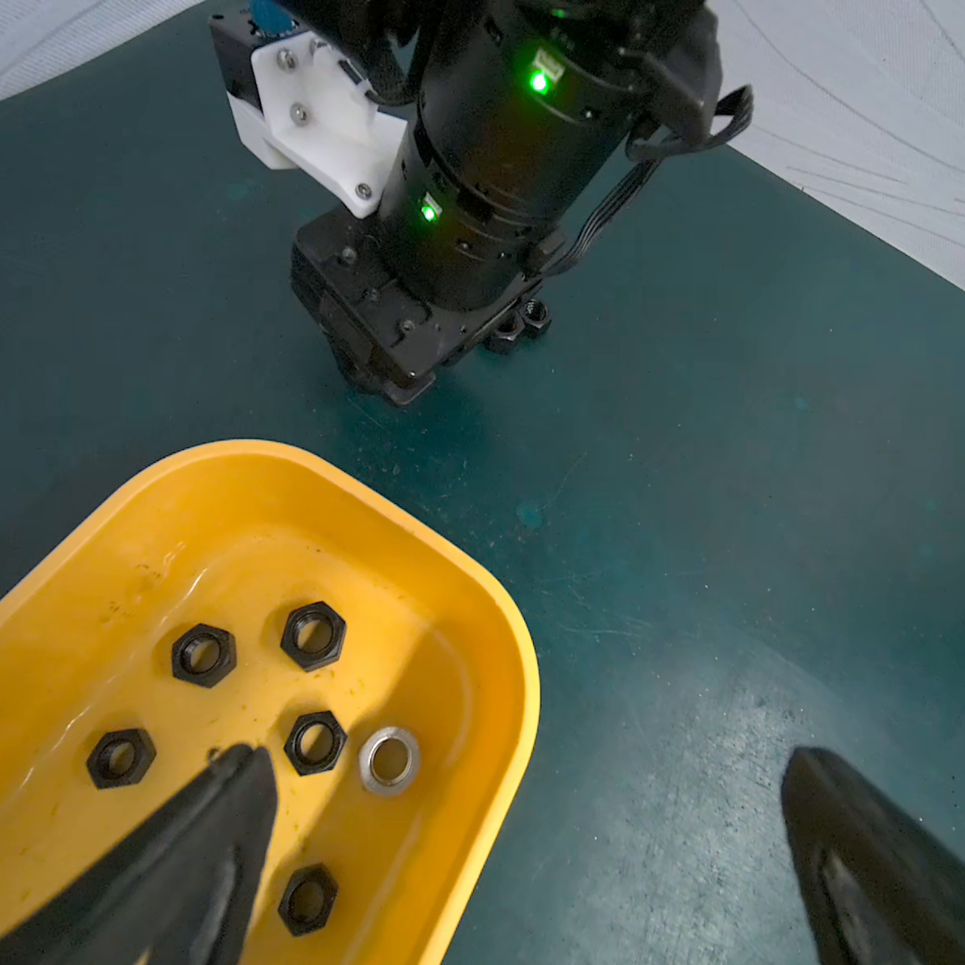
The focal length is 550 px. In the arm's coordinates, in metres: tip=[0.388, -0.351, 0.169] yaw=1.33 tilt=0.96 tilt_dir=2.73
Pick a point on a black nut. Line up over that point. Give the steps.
Black nut: pixel (125, 751)
Spot straight below the gripper: (447, 772)
Gap right in the image ≈ -0.120 m
Gap up in the image ≈ 0.008 m
Image right, in the arm's axes = (cos(yaw), sin(yaw)) = (cos(1.33), sin(1.33)) = (0.238, 0.971)
Image up, in the arm's axes = (-sin(yaw), cos(yaw)) = (-0.971, 0.238)
Move = gap right × image right + gap up × image up = -0.120 × (0.238, 0.971) + 0.008 × (-0.971, 0.238) = (-0.036, -0.115) m
New position = tip + move = (0.388, -0.351) + (-0.036, -0.115) = (0.352, -0.466) m
Distance to move = √((-0.036)² + (-0.115)²) = 0.121 m
Lined up before moving (within 0.02 m)? 0.121 ≥ 0.02, so no
